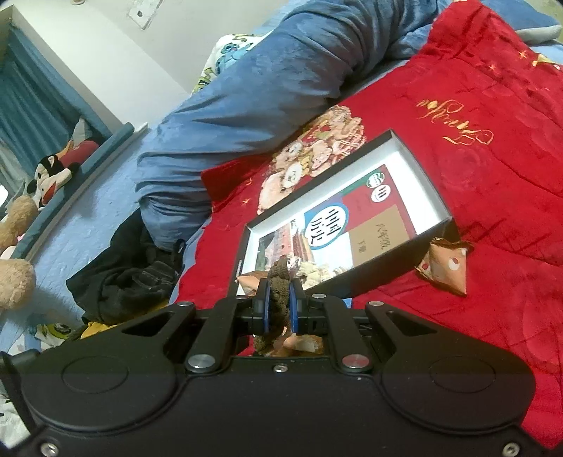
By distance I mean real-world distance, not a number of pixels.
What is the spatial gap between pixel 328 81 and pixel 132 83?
1140mm

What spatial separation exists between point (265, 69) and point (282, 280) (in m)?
0.621

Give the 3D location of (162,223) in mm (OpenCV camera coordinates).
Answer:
(-384, 8, 801)

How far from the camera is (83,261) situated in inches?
32.47

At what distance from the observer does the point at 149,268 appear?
0.726m

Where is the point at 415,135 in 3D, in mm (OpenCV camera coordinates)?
(214, -134, 360)

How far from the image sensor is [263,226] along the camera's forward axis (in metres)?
0.497

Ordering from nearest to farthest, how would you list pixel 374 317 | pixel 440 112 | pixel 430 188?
pixel 374 317 < pixel 430 188 < pixel 440 112

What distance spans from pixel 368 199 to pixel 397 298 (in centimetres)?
16.0

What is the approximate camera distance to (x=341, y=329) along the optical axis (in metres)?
0.070

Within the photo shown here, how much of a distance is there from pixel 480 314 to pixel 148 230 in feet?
3.042

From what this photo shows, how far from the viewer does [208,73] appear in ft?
3.670

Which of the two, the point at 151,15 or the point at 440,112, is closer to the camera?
the point at 440,112

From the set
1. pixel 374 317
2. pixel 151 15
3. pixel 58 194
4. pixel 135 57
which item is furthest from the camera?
pixel 135 57

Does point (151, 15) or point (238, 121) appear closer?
point (238, 121)

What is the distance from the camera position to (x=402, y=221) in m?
0.282

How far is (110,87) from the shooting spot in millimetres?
1039

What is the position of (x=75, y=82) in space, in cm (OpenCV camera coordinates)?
(-108.3, -73.4, 92.1)

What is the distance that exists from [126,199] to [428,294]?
3.814 ft

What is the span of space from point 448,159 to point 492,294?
0.190 m

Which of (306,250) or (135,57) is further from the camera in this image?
(135,57)

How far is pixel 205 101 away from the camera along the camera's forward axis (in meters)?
0.686

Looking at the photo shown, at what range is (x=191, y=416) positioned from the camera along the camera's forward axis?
3.7cm
